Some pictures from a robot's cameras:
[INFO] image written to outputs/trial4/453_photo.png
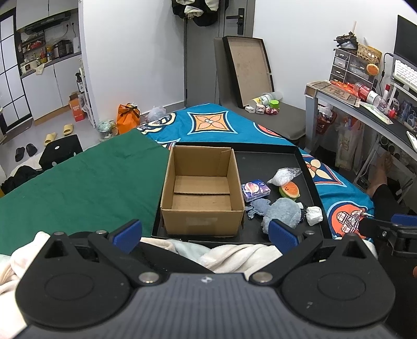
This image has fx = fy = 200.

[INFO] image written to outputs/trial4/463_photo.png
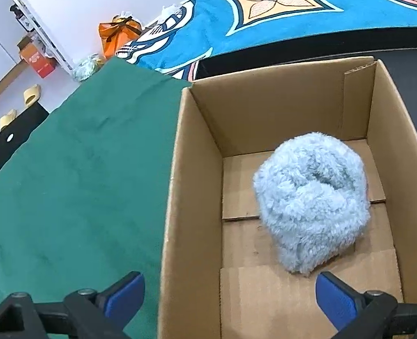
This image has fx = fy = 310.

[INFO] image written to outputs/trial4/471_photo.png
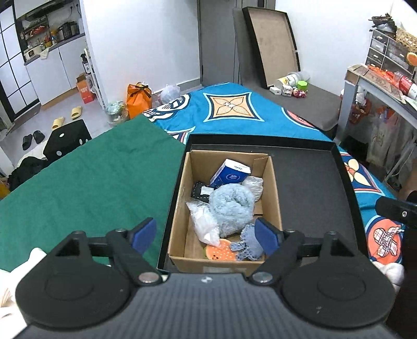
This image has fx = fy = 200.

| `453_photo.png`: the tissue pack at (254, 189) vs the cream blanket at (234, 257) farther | tissue pack |
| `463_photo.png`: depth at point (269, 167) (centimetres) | 20 |
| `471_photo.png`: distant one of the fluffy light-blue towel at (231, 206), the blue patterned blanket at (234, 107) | blue patterned blanket |
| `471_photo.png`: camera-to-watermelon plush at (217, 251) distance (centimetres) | 29 |
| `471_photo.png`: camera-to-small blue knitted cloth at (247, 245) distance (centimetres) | 29 |
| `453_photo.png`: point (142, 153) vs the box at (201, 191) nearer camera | box at (201, 191) |
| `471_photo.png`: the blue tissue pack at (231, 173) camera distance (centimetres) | 35 |
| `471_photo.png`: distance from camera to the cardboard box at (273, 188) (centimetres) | 30 |
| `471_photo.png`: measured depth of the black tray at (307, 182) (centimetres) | 41 |
